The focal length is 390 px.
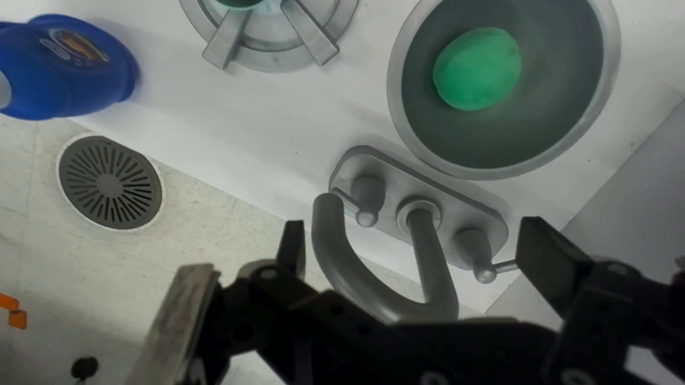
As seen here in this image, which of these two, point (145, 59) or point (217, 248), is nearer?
point (145, 59)

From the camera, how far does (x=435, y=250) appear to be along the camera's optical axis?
271mm

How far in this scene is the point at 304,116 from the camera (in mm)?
328

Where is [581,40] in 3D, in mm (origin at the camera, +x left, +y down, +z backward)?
(-174, -112, -287)

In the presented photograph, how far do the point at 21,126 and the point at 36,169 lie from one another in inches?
4.46

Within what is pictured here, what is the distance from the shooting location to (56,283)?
1.176 meters

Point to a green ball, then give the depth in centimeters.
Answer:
(479, 70), 30.3 centimeters

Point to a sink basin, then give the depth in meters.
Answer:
(556, 128), 0.312 meters

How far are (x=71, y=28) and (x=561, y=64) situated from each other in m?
0.365

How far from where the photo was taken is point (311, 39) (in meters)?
0.291

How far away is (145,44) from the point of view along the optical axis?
313 millimetres

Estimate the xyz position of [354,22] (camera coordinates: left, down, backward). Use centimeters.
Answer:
(-0.8, -12.9, -29.5)

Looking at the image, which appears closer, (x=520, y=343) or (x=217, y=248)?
(x=520, y=343)

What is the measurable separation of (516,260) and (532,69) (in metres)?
0.204

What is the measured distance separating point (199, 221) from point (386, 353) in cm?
103.0

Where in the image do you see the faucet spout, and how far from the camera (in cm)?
[348,270], 19.2 cm

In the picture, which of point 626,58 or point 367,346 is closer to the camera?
point 367,346

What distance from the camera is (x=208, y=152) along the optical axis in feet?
1.144

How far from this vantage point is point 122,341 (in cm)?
125.4

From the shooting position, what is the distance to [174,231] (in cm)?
105.2
